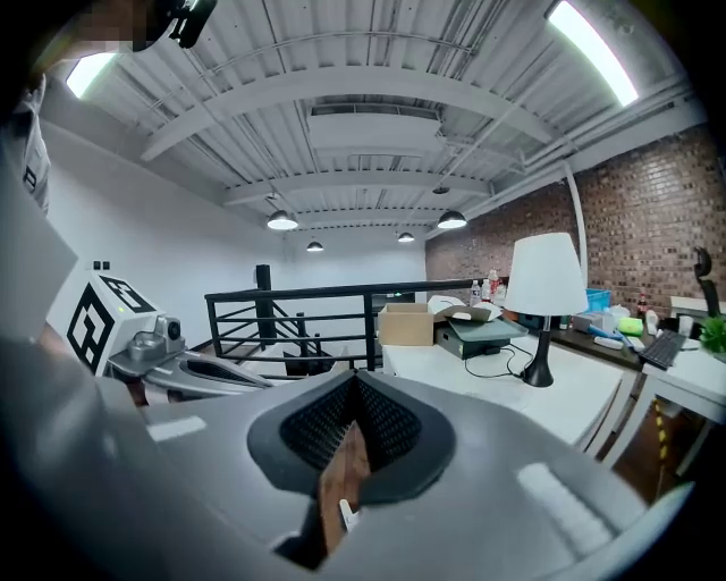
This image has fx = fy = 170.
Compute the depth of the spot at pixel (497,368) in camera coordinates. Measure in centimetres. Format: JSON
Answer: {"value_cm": 40.1}
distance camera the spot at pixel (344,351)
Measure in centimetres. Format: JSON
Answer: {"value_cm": 520.0}
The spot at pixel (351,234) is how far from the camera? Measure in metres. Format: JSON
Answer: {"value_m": 6.529}
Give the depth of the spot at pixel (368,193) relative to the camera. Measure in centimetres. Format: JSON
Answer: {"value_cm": 381.0}
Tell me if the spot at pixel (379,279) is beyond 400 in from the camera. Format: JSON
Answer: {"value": false}
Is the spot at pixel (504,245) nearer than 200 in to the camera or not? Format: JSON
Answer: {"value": true}
